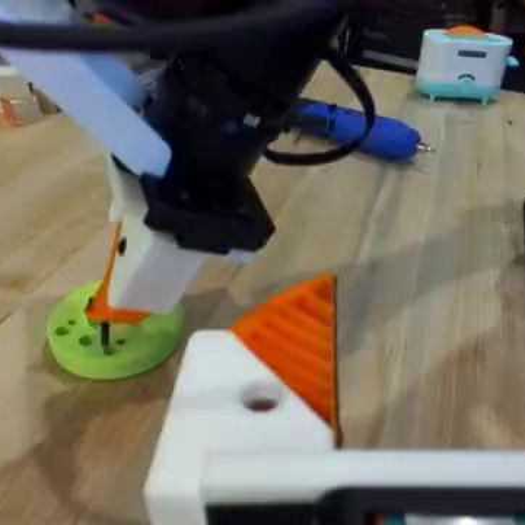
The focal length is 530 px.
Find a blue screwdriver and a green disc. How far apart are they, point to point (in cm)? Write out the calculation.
Blue screwdriver: at (334, 123), depth ~ 64.3 cm
Green disc: at (143, 343), depth ~ 34.8 cm
Difference across the image ~ 25.8 cm
Depth difference = 64.3 - 34.8 = 29.5 cm
Straight-line distance = sqrt(difference across the image**2 + depth difference**2) = sqrt(25.8**2 + 29.5**2) = 39.2 cm
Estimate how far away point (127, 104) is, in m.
0.215
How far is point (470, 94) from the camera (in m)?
0.817
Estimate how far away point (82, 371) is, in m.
0.336
